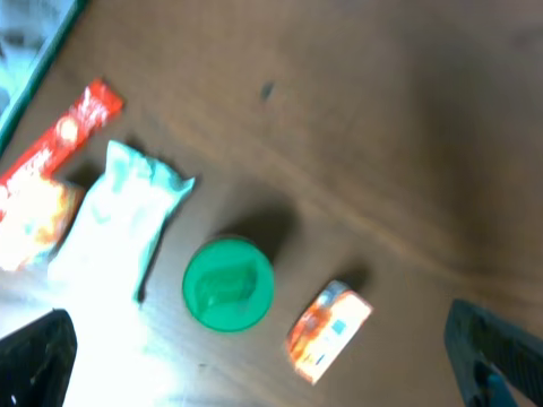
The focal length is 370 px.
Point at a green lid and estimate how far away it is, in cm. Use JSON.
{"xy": [229, 273], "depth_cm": 25.7}
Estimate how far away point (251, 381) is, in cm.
33.8
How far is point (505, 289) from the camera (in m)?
0.356
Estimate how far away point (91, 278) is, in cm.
31.4
